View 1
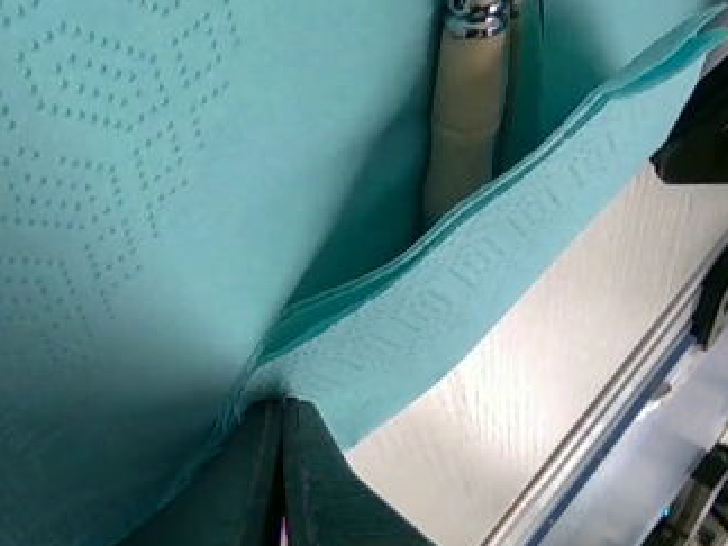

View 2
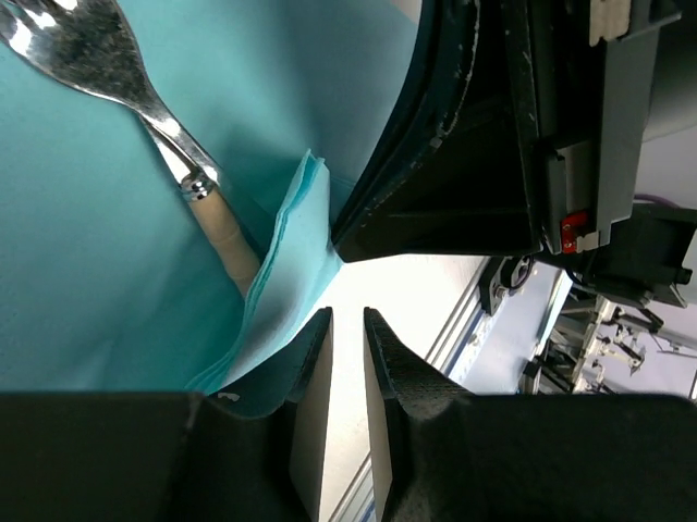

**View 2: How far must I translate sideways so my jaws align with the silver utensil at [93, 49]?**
53 millimeters to the left

